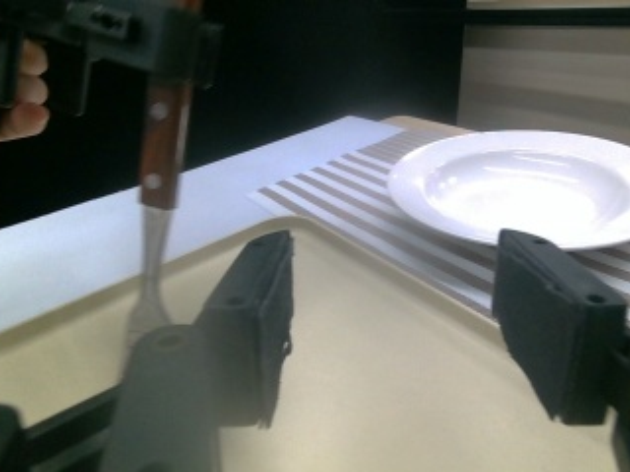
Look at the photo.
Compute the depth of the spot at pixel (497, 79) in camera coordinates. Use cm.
It's about 145.9 cm away.
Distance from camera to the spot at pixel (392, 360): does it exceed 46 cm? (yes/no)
no
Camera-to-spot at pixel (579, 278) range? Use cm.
Close to 7.4 cm.
